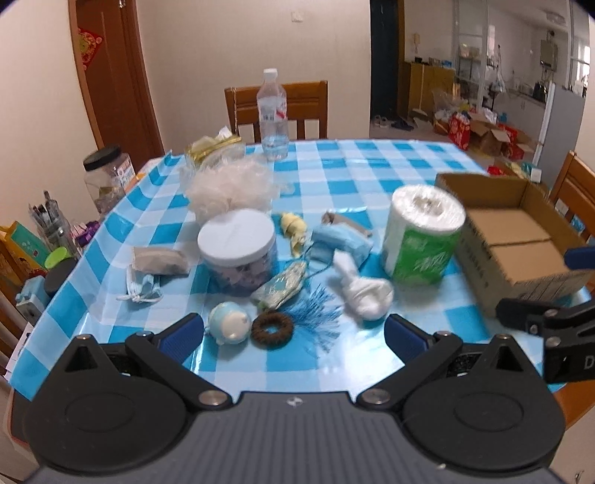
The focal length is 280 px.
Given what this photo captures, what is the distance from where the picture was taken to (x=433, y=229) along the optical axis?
10.87 inches

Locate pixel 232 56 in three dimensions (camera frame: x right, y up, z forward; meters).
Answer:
(-0.460, 1.431, 1.656)

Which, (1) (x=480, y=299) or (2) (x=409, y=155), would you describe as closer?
(1) (x=480, y=299)

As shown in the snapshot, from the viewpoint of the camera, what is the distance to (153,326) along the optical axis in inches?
12.30

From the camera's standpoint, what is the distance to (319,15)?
1478 mm

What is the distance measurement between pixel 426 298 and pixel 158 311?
1.142 feet

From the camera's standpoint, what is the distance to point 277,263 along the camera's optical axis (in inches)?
14.55

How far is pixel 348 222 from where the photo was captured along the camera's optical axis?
41.4cm

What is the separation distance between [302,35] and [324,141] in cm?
152.8

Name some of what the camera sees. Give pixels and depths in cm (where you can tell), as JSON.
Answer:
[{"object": "knotted white sock", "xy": [366, 294], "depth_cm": 30.5}, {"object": "brown hair tie", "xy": [272, 328]}]

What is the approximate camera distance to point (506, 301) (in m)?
0.124

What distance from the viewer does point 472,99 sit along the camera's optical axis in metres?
2.942

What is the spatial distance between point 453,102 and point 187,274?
157.48 inches

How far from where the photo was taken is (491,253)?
0.903 ft

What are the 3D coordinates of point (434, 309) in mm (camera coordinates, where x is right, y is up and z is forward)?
(174, -75, 310)

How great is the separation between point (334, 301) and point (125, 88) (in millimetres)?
2235

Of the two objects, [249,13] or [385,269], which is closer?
[385,269]

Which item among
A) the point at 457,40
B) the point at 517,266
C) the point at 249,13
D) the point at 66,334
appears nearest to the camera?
the point at 66,334
